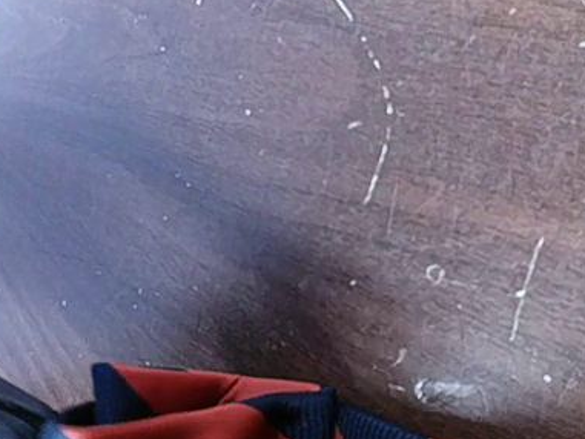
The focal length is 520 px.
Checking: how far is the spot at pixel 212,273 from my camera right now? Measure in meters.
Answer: It's roughly 0.134 m from the lens.
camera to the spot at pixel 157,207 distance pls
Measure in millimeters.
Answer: 155 mm.
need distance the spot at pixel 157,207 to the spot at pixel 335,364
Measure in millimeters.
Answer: Looks like 78 mm.
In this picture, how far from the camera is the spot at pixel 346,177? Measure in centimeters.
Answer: Roughly 10.9 cm.
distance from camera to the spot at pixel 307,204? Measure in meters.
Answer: That's 0.115 m.
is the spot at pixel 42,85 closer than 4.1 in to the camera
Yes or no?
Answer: no
